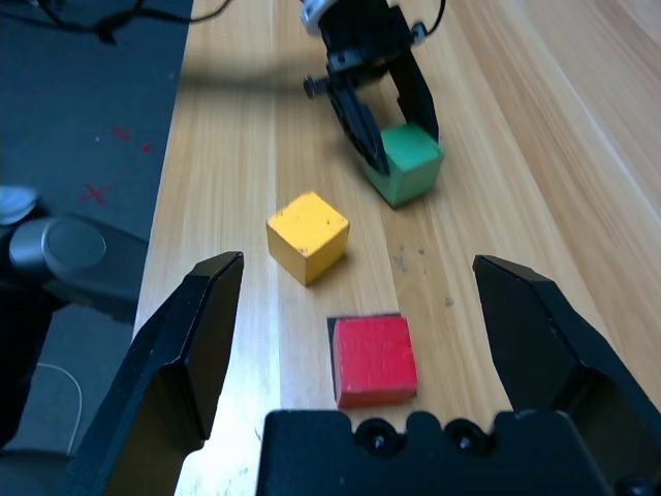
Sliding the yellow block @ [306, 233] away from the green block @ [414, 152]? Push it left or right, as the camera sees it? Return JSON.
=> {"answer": "left"}
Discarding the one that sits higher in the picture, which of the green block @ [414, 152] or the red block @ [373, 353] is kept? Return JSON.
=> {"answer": "the red block"}
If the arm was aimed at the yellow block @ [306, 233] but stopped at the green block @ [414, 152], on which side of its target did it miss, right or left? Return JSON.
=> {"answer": "right"}
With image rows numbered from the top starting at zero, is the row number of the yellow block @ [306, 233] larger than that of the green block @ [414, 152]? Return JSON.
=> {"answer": "yes"}
